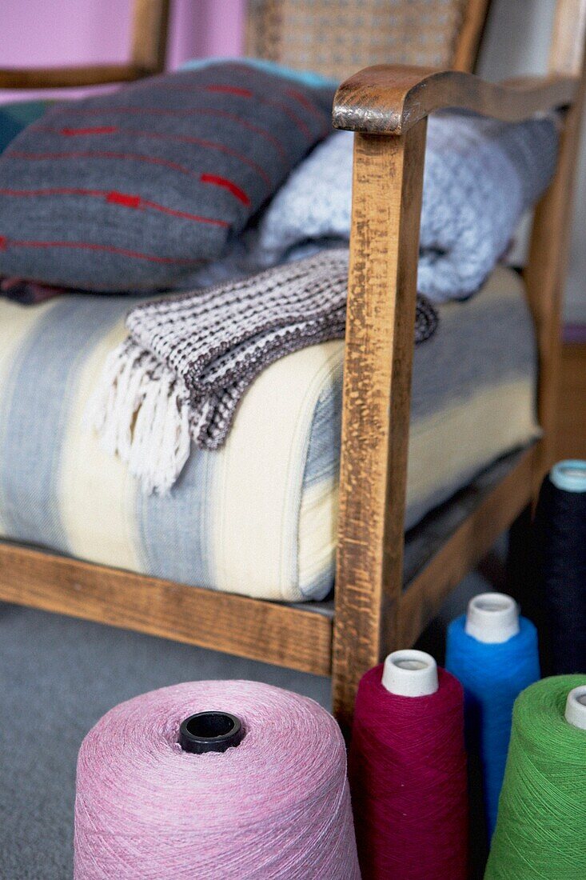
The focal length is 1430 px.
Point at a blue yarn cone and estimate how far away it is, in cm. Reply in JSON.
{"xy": [491, 695], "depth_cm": 159.7}
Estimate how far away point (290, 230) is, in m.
1.833
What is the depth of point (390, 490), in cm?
150.3
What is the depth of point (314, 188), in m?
1.806
